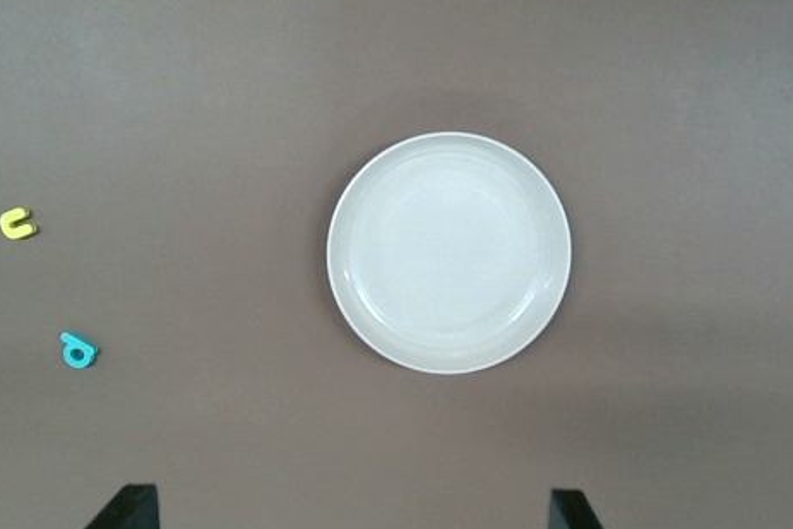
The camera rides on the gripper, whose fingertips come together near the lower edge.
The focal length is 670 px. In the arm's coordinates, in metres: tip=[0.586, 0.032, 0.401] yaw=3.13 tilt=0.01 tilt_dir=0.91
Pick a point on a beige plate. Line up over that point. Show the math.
Beige plate: at (449, 252)
Going straight down, the gripper lands at: (387, 276)
Offset right in the image ≈ 0.052 m
Offset up in the image ≈ 0.020 m
Image right, in the arm's axes = (cos(yaw), sin(yaw)) = (cos(3.13), sin(3.13)) = (-1.000, 0.012)
Image up, in the arm's axes = (-sin(yaw), cos(yaw)) = (-0.012, -1.000)
Move = offset right * image right + offset up * image up = 0.052 * (-1.000, 0.012) + 0.020 * (-0.012, -1.000) = (-0.052, -0.019) m
Target = tip + move = (0.586, 0.032) + (-0.052, -0.019) = (0.534, 0.013) m
Distance to move = sqrt((-0.052)^2 + (-0.019)^2) = 0.055 m
Lined up to begin with (within 0.02 m)? 0.055 >= 0.02, so no
